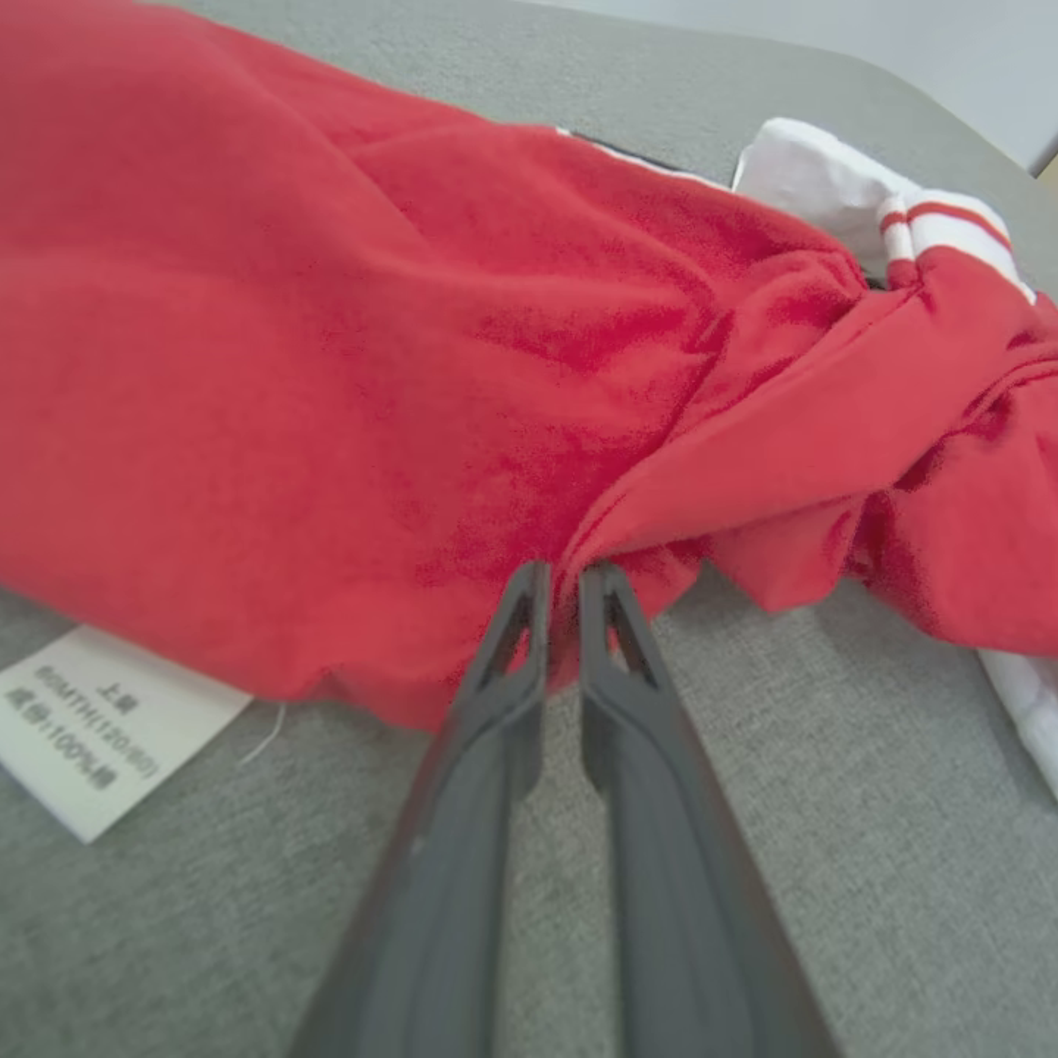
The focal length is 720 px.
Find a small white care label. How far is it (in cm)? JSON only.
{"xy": [93, 728], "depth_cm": 10.0}
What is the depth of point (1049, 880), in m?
0.160
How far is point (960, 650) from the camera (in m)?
0.178
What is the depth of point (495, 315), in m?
0.128
